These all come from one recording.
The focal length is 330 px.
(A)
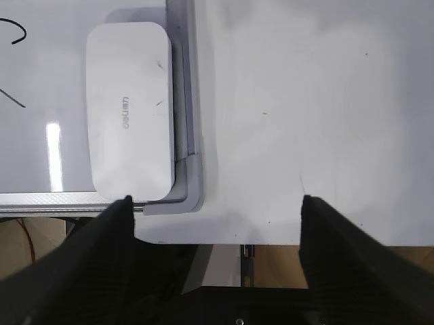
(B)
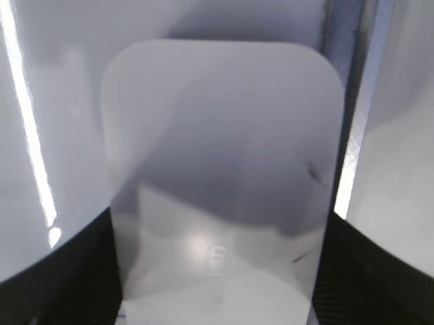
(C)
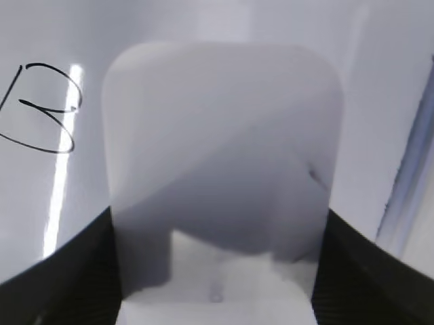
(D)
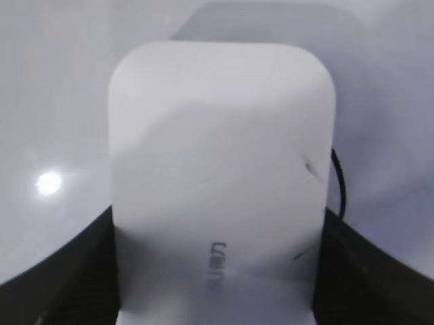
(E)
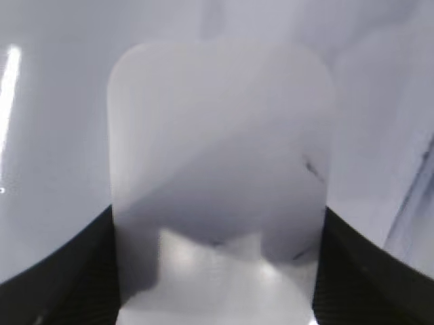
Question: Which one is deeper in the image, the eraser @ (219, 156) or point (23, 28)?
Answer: Point (23, 28).

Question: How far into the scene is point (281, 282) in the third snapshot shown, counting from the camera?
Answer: 10 centimeters.

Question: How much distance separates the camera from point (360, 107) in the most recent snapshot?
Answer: 20 centimeters.

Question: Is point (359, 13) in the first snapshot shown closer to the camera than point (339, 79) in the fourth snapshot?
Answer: No.

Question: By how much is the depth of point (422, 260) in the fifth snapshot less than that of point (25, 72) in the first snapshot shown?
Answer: 6 centimeters.

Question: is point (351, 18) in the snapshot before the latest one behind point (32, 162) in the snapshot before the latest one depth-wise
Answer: No.

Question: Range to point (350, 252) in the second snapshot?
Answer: 8 centimeters.

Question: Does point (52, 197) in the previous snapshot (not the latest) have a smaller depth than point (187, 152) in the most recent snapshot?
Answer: No.

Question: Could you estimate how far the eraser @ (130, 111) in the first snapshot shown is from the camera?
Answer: 24 centimeters.

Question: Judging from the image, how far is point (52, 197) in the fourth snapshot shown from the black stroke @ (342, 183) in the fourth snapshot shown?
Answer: 12 centimeters.

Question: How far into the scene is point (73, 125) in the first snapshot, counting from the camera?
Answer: 28 centimeters.

